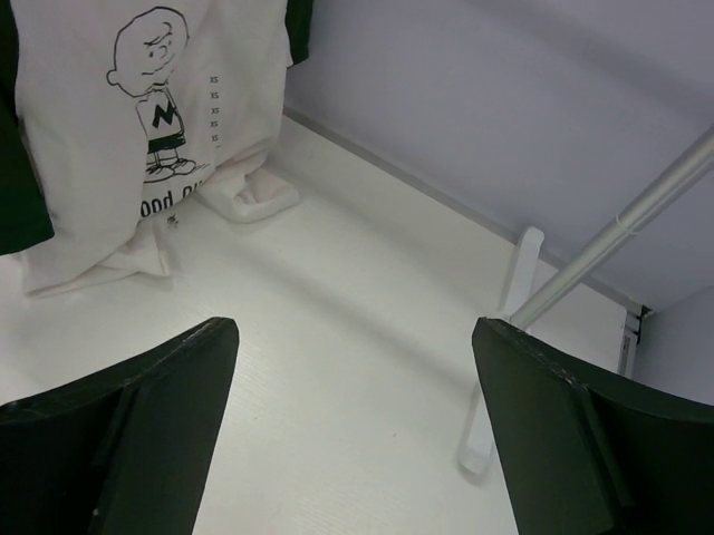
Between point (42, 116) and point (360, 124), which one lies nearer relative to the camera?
point (42, 116)

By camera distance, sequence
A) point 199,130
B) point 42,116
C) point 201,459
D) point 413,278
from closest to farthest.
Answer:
point 201,459 → point 42,116 → point 199,130 → point 413,278

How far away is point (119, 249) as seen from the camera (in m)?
0.511

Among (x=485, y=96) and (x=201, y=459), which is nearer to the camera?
(x=201, y=459)

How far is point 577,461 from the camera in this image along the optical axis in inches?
3.11

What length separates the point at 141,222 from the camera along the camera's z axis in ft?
1.787

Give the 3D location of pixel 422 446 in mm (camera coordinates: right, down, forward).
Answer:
(78, 204, 494)

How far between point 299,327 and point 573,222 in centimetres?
42.5

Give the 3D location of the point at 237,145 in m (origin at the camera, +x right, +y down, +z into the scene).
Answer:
(-0.151, -0.157, 0.571)

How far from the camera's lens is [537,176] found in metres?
0.614

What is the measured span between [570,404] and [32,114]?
456 mm

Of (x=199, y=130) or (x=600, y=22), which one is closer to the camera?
(x=600, y=22)

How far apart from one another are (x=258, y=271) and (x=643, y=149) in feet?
1.606

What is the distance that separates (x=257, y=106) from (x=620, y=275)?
0.586 m

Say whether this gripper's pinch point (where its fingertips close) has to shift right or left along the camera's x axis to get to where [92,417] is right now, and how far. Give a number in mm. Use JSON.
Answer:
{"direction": "left", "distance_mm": 42}

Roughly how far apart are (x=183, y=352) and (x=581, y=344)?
0.628 metres

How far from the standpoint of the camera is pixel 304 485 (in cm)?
44.7

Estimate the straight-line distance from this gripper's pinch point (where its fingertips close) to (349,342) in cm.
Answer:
39.4

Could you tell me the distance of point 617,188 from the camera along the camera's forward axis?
570mm

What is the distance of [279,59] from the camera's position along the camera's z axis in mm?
550

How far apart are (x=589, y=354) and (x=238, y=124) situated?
56.6 cm

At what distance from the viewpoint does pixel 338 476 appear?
18.06 inches

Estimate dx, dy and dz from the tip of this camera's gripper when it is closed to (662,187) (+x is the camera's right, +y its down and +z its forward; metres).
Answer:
(0.235, -0.080, 0.181)

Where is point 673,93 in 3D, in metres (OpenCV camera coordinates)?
(0.342, -0.184, 0.463)

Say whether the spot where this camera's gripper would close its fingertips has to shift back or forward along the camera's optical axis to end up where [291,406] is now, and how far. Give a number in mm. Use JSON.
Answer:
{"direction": "forward", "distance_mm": 334}

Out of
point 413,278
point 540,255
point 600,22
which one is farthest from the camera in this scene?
point 540,255

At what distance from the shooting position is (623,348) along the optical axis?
633 mm
